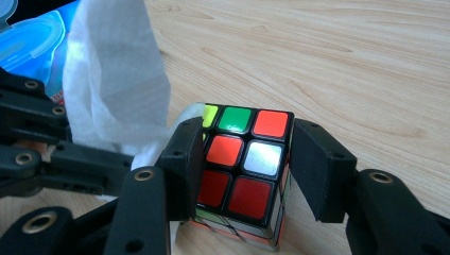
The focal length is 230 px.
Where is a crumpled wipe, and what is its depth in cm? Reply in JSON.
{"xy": [114, 84], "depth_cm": 8.2}
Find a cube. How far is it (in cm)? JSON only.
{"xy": [241, 164], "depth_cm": 9.4}
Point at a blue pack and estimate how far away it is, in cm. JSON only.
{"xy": [36, 40], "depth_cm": 21.3}
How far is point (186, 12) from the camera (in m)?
0.332
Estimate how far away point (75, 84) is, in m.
0.079
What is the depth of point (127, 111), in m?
0.090
